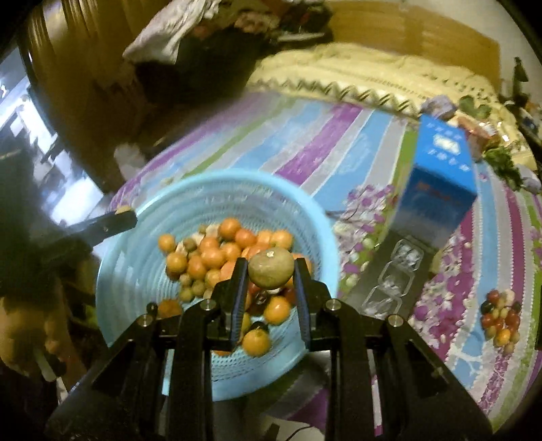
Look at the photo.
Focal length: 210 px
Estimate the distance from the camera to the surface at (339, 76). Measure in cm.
The image puts the surface at (339, 76) at a depth of 68.0 cm.
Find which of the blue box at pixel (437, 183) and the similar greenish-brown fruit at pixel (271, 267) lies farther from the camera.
Between the similar greenish-brown fruit at pixel (271, 267) and the blue box at pixel (437, 183), the one that lies farther from the camera is the blue box.
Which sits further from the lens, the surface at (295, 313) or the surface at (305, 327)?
Of the surface at (305, 327) and the surface at (295, 313), the one with the larger depth is the surface at (295, 313).
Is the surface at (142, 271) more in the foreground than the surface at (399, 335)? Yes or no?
no
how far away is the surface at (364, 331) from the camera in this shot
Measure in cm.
The surface at (364, 331) lies at roughly 6.3 cm from the camera.
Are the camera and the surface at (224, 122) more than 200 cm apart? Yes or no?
no
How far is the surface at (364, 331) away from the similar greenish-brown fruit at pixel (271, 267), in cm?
Taking depth into account, the surface at (364, 331) and the similar greenish-brown fruit at pixel (271, 267) are 5.9 cm apart.
